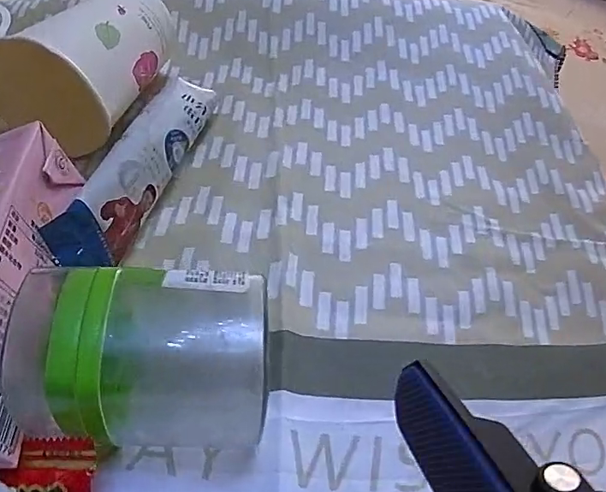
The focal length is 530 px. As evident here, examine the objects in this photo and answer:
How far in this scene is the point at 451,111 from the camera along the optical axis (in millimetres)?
273

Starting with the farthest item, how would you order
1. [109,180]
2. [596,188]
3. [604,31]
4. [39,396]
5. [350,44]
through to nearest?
1. [604,31]
2. [350,44]
3. [596,188]
4. [109,180]
5. [39,396]

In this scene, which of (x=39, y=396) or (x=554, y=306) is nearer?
(x=39, y=396)

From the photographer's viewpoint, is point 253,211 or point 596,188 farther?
point 596,188

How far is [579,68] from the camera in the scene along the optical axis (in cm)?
140.9

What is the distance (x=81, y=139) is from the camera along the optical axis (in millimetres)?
218

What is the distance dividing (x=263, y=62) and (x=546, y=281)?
0.191m

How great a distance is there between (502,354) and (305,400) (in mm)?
78

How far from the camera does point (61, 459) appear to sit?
12.9cm

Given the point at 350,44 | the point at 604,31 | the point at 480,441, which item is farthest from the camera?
the point at 604,31

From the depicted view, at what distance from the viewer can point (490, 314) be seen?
199mm

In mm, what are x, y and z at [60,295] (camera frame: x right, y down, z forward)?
(-65, 14, 132)

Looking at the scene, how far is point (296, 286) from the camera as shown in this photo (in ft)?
0.651

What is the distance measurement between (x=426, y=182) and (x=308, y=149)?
0.058m

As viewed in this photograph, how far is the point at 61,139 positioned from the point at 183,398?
5.87 inches

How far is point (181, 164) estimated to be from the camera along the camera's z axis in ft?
0.772

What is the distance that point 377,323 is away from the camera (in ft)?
0.633

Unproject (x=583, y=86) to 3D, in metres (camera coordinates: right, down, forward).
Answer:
(0.847, -0.435, 1.339)

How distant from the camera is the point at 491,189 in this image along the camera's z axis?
242 mm

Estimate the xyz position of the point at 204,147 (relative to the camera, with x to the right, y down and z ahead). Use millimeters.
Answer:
(-46, -47, 244)

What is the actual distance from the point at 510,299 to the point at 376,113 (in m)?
0.120

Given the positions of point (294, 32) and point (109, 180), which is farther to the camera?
point (294, 32)

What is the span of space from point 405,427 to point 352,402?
0.062 metres
